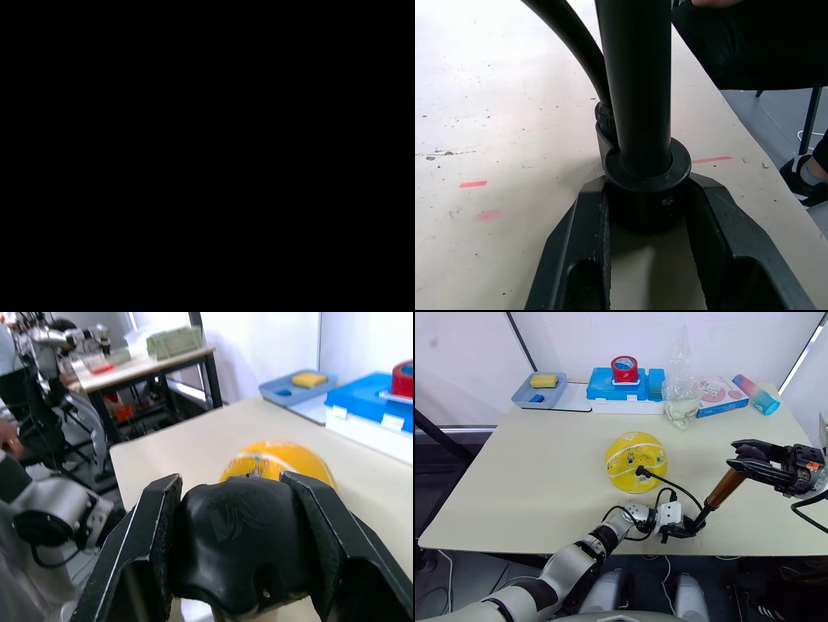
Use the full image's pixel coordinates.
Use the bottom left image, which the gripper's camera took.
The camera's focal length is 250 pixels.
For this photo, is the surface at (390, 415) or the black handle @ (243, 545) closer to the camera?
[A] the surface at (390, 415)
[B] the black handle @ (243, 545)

[B] the black handle @ (243, 545)

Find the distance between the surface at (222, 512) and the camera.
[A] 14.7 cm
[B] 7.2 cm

[B] 7.2 cm

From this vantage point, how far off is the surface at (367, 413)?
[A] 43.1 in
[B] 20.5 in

[B] 20.5 in

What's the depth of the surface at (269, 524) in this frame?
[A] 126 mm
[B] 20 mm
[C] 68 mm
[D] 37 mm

[C] 68 mm

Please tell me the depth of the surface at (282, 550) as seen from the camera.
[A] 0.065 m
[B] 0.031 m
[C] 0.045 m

[A] 0.065 m

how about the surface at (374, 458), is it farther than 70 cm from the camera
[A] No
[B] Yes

[A] No

